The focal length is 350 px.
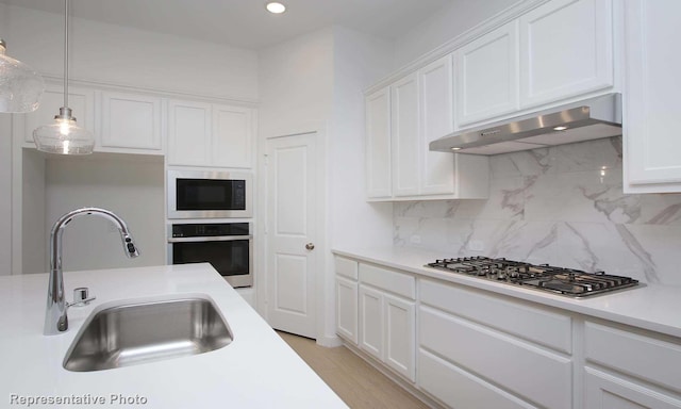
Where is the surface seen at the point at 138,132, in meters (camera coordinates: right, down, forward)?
(-1.89, -0.67, 3.30)

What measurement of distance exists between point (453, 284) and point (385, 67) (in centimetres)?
243

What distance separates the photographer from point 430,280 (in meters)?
2.09

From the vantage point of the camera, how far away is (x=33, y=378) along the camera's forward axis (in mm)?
804

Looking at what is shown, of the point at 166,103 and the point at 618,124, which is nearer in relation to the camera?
the point at 618,124

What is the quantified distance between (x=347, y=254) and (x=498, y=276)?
1398 mm

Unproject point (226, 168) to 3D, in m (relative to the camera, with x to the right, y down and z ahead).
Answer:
(-1.18, -0.37, 3.65)

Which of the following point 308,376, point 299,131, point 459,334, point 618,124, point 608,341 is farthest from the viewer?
point 299,131

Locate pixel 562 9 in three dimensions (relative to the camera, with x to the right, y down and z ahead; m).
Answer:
(1.07, -0.94, 1.70)

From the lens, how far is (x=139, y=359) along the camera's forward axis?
131 centimetres

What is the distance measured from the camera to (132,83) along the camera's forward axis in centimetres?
330

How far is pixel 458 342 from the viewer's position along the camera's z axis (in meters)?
1.89

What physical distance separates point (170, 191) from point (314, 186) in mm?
1381

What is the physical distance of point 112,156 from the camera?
3426 millimetres

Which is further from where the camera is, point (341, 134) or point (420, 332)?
point (341, 134)

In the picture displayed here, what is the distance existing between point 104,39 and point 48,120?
918 mm

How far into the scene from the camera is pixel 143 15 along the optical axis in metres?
3.17

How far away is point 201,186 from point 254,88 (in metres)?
1.21

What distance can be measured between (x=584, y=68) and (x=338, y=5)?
6.67 ft

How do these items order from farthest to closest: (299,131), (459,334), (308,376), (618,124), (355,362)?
1. (299,131)
2. (355,362)
3. (459,334)
4. (618,124)
5. (308,376)

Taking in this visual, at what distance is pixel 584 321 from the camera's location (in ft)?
4.44

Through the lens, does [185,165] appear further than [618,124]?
Yes

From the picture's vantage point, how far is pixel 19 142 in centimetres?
291
